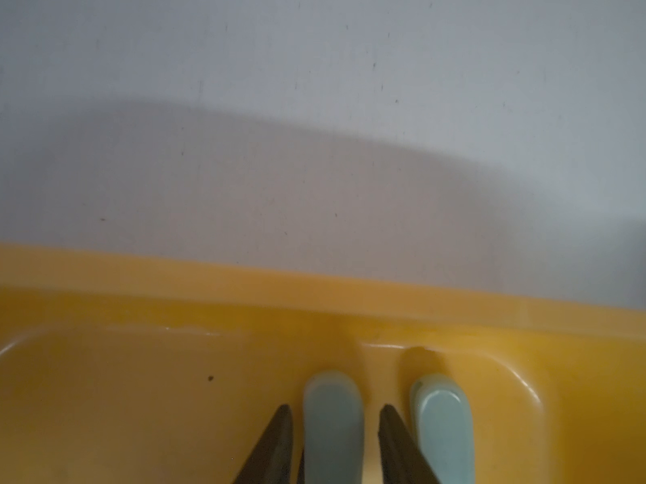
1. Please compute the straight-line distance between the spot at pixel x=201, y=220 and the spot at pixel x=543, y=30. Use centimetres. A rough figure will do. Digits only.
19
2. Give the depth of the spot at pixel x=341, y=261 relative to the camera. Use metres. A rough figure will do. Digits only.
0.11
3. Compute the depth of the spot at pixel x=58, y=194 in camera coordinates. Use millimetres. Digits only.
99
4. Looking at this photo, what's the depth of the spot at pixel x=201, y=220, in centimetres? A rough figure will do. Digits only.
11
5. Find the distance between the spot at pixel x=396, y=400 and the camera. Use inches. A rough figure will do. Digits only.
4
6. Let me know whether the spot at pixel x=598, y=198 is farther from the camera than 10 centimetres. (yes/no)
yes
